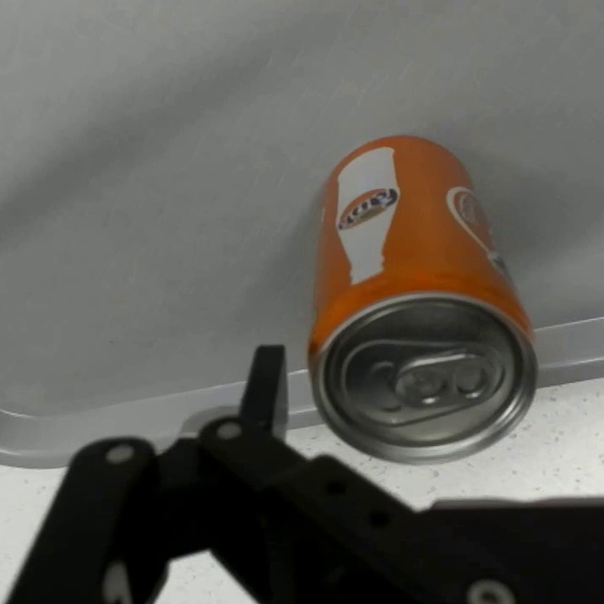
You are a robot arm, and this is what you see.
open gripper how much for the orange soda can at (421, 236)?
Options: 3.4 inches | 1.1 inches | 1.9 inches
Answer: 1.9 inches
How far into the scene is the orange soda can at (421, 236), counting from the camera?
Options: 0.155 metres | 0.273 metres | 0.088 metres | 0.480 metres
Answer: 0.155 metres
